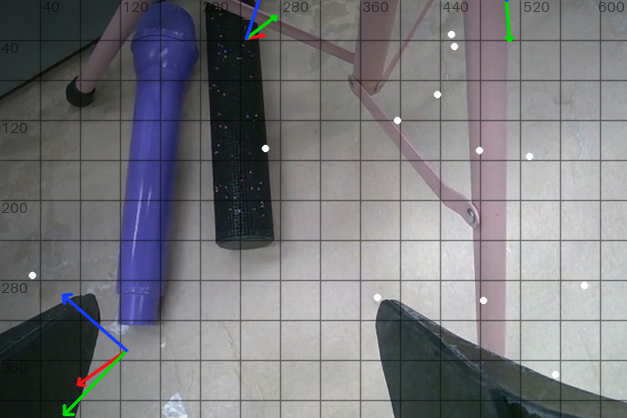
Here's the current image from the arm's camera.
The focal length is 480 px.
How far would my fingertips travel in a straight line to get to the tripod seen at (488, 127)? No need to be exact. 11 cm.
